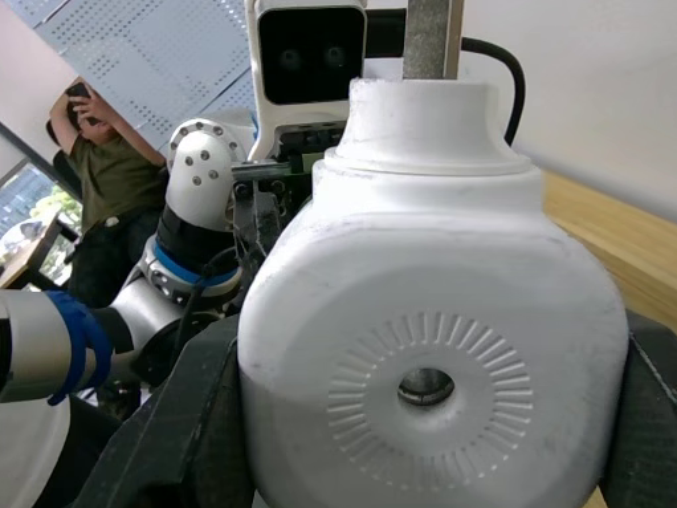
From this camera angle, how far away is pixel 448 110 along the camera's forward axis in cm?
7.4

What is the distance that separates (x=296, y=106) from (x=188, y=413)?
167mm

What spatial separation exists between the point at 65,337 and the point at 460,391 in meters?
0.317

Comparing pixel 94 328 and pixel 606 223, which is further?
pixel 606 223

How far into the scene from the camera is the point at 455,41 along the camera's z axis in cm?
8.1

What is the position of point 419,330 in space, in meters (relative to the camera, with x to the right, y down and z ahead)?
(0.011, 0.011, 0.072)

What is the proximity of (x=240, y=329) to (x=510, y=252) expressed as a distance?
40 mm

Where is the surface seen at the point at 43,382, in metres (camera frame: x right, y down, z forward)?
(-0.180, 0.078, 0.321)

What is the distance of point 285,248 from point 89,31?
1381 millimetres

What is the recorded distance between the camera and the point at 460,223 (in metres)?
0.070

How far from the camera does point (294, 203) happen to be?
0.197 m

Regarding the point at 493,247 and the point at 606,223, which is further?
the point at 606,223

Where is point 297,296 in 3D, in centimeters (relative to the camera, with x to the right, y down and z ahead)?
(-0.6, 0.6, 7.1)

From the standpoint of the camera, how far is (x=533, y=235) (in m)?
0.069

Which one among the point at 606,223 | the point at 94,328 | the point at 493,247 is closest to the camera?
the point at 493,247

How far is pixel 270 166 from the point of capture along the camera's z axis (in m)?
0.199

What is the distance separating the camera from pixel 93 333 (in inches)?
13.45

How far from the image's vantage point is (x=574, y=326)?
0.070 metres

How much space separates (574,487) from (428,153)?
0.182ft

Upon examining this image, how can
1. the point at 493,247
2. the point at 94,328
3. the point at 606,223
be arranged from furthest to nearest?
the point at 606,223 → the point at 94,328 → the point at 493,247

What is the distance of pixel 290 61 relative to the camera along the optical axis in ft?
0.664

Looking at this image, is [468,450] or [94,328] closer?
[468,450]

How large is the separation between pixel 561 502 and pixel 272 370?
1.93 inches
